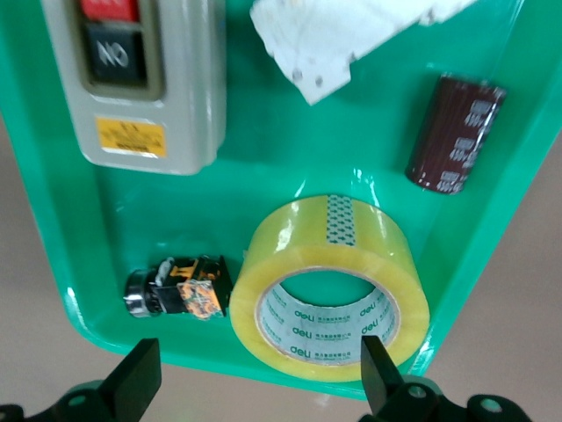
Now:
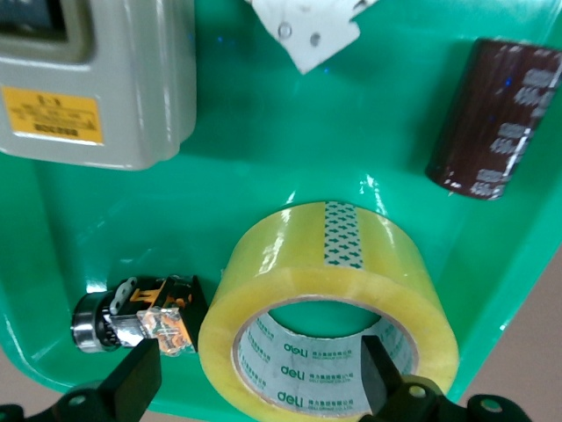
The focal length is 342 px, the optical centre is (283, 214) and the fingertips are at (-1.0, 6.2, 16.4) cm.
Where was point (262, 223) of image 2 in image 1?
[276, 212]
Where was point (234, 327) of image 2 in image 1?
[257, 292]
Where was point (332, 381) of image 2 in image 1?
[334, 339]
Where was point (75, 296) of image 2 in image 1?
[122, 273]
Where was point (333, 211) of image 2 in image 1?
[333, 202]
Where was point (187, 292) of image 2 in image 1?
[216, 268]
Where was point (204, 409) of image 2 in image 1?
[228, 365]
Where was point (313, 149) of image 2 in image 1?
[317, 154]
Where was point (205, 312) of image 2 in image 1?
[234, 282]
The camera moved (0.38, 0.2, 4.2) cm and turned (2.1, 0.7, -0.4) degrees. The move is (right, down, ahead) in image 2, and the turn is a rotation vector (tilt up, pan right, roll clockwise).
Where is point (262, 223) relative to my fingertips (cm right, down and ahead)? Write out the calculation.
In image 1: (276, 212)
Lens distortion: small
Corrected for the turn = (276, 212) rotated by (-2.1, -0.7, 0.4) degrees = (272, 224)
Shift in x = 272 − 262 = 10 px
Pixels from centre = 272 − 283 = -11 px
Depth = (focal length × move right − pixels from centre × move ahead) ÷ shift = (342 × 0.38 − (-11) × 4.2) ÷ 10 = (129.96 − (-46.2)) ÷ 10 = 176.16 ÷ 10 = 17.6 cm
Right of the camera = (x − centre x) × depth ÷ focal length = (262 − 283) × 17.6 ÷ 342 = -1.1 cm
Down from the camera = (y − centre y) × depth ÷ focal length = (223 − 214) × 17.6 ÷ 342 = 0.5 cm
Offset = (right, down, depth) − fingertips = (-1.1, 0.5, 17.6) − (-1.0, 6.2, 16.4) = (-0.1, -5.7, 1.2) cm
Between the fingers? no
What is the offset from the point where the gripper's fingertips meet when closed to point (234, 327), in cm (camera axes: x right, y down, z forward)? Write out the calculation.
In image 1: (257, 292)
Lens distortion: small
Corrected for the turn = (257, 292) rotated by (-2.1, -0.7, 0.4) degrees = (252, 305)
Shift in y = 305 − 327 = -22 px
Pixels from centre = 305 − 214 = 91 px
Depth = (focal length × move down − pixels from centre × move ahead) ÷ shift = (342 × 0.2 − 91 × 4.2) ÷ (-22) = (68.4 − 382.2) ÷ (-22) = -313.8 ÷ (-22) = 14.3 cm
Right of the camera = (x − centre x) × depth ÷ focal length = (234 − 283) × 14.3 ÷ 342 = -2.0 cm
Down from the camera = (y − centre y) × depth ÷ focal length = (327 − 214) × 14.3 ÷ 342 = 4.7 cm
Offset = (right, down, depth) − fingertips = (-2.0, 4.7, 14.3) − (-1.0, 6.2, 16.4) = (-1.0, -1.5, -2.1) cm
Between the fingers? maybe
